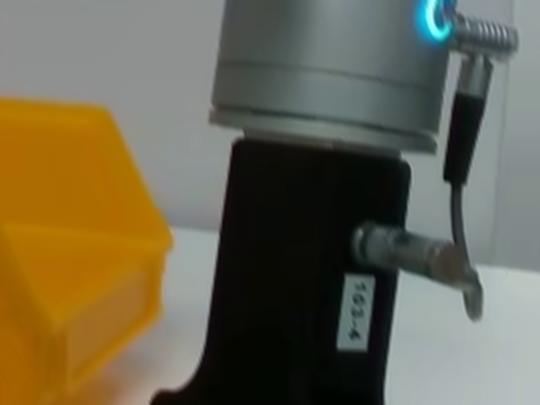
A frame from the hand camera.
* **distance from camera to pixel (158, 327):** 65 centimetres
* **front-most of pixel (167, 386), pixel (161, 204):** Pixel (167, 386)
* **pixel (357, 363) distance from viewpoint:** 30 centimetres
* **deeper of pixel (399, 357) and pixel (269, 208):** Pixel (399, 357)
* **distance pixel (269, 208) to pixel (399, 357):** 34 centimetres
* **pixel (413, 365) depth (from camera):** 61 centimetres
